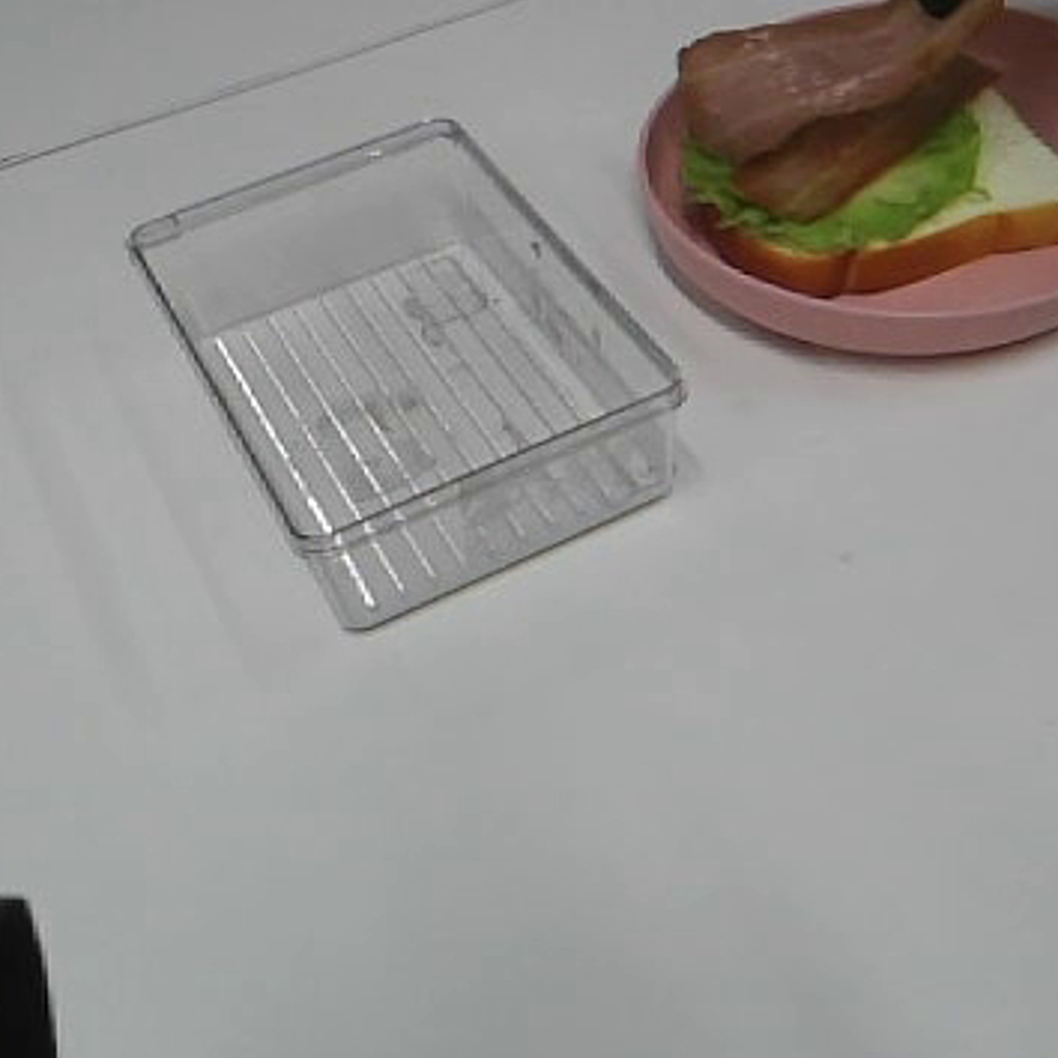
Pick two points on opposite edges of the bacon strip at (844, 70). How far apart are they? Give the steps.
Real size: about 10.5 cm
Opposite edges: (684, 108), (964, 43)
Size in pixels = sqrt((964 - 684)^2 + (108 - 43)^2) = 287 px
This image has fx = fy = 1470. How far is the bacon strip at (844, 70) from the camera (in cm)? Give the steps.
Depth = focal length * real size / size in pixels = 1470 * 10.5 / 287 = 53.8 cm
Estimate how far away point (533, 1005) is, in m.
0.383
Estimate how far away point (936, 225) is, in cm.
54.6
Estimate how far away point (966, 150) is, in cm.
56.2
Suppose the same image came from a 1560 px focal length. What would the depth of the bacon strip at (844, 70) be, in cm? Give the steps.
Depth = focal length * real size / size in pixels = 1560 * 10.5 / 287 = 57.1 cm
